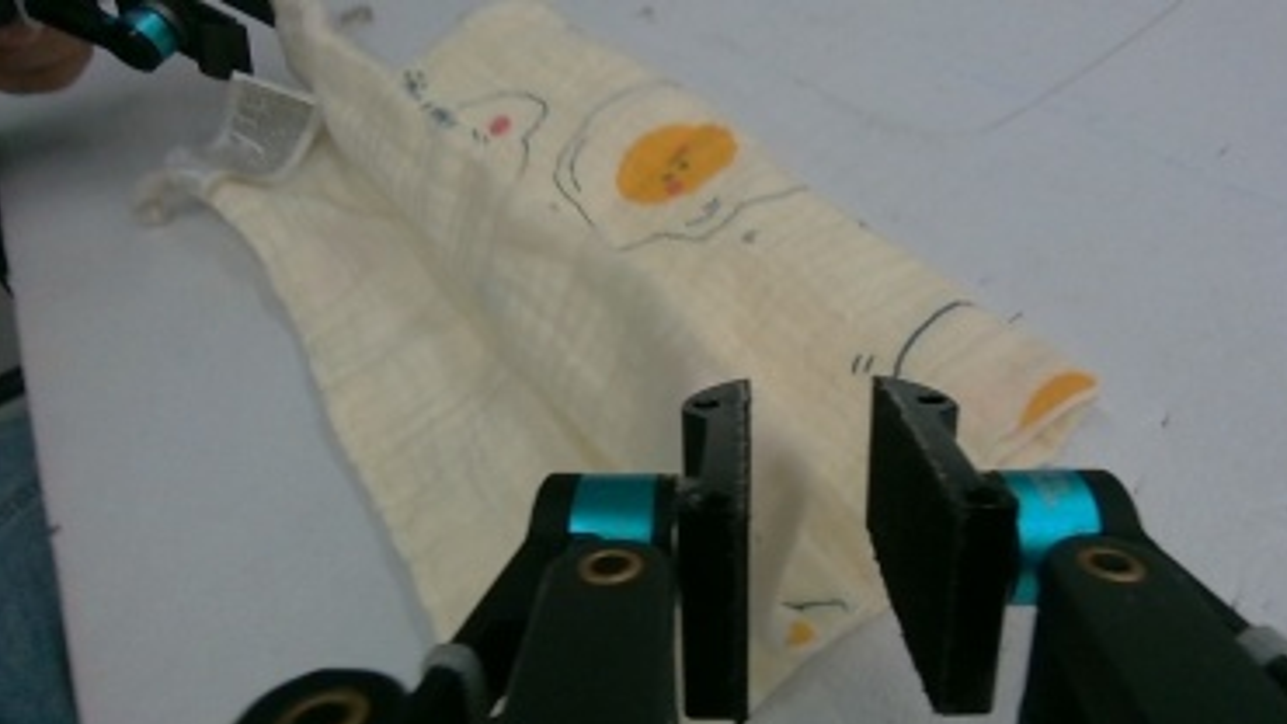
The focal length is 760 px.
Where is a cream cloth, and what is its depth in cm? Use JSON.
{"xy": [551, 255], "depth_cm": 19.8}
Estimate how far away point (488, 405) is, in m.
0.197
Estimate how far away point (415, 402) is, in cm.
20.2
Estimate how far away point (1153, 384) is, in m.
0.169
